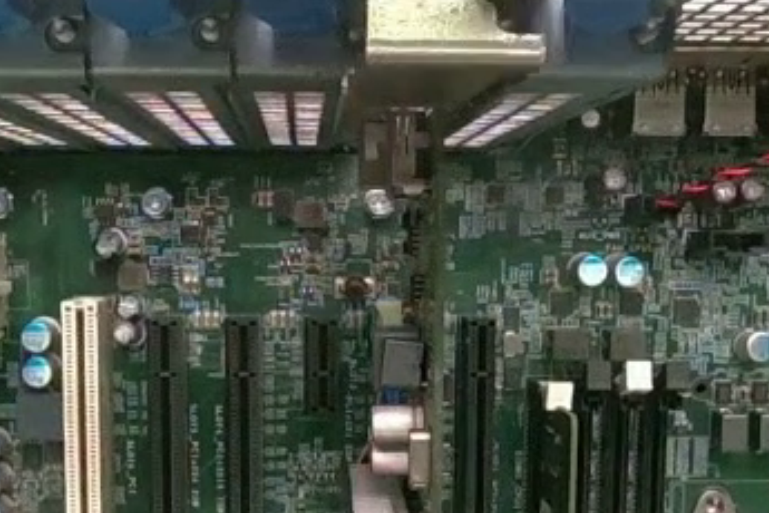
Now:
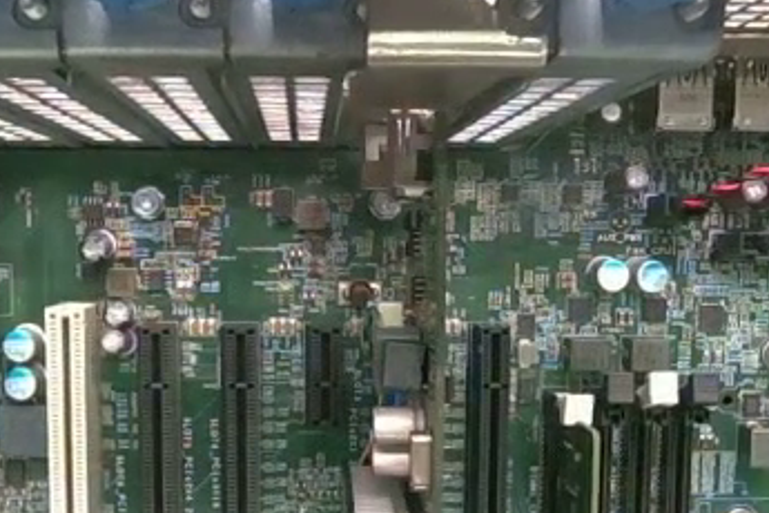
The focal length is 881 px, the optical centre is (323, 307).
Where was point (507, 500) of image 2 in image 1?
[493, 482]
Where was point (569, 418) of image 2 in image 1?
[551, 403]
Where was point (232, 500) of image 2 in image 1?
[236, 483]
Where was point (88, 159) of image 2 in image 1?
[100, 162]
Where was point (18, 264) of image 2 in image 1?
[34, 260]
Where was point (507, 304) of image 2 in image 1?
[493, 298]
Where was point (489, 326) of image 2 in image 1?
[476, 319]
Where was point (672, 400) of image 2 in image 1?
[647, 387]
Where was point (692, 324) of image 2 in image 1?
[667, 317]
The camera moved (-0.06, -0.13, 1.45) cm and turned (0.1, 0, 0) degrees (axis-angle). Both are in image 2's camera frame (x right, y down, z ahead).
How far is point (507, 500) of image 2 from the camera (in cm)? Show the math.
Same point in image 1: (493, 482)
Lens distortion: small
With the camera's turn undone = (493, 482) rotated by (-0.1, 0, 0) degrees = (493, 484)
Parallax in y = 484 - 500 = -16 px
Pixels from centre = 484 - 307 = 177 px
Depth = (focal length * move down - pixels from centre * move ahead) / parallax = (881 * (-0.13) - 177 * 1.45) / (-16) = (-114.53 - 256.65) / (-16) = -371.18 / (-16) = 23.2 cm
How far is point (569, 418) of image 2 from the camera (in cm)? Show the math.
Same point in image 1: (551, 403)
Lens distortion: small
With the camera's turn undone = (551, 403) rotated by (-0.1, 0, 0) degrees = (551, 405)
Parallax in x = 551 - 569 = -18 px
Pixels from centre = 551 - 323 = 228 px
Depth = (focal length * move right - pixels from centre * move ahead) / parallax = (881 * (-0.06) - 228 * 1.45) / (-18) = (-52.86 - 330.6) / (-18) = -383.46 / (-18) = 21.3 cm
